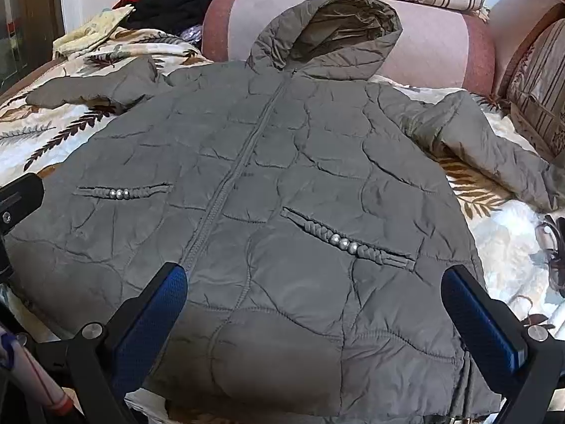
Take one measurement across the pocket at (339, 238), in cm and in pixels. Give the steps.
Physical span ~ 13.8 cm
Edges: (284, 217), (413, 268)
Span in pixels = sqrt((413 - 284)**2 + (268 - 217)**2) = 139 px
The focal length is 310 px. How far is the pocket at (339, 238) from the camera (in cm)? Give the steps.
Depth = focal length * physical span / span in pixels = 310 * 13.8 / 139 = 30.8 cm
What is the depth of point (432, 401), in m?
0.179
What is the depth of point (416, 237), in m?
0.300
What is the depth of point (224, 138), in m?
0.412
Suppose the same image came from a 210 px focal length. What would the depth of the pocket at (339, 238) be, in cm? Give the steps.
Depth = focal length * physical span / span in pixels = 210 * 13.8 / 139 = 20.8 cm
